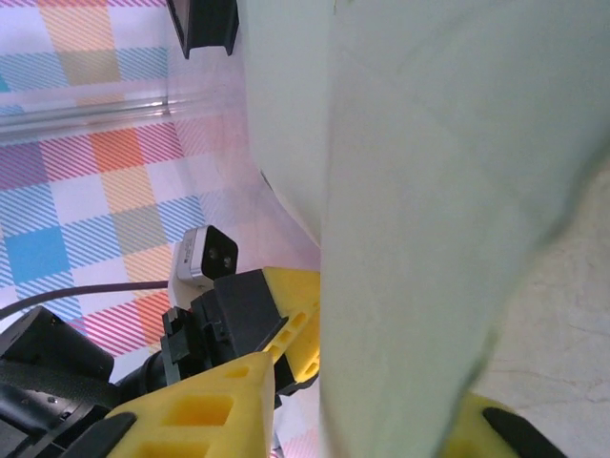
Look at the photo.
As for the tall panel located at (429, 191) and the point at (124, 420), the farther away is the tall panel located at (429, 191).
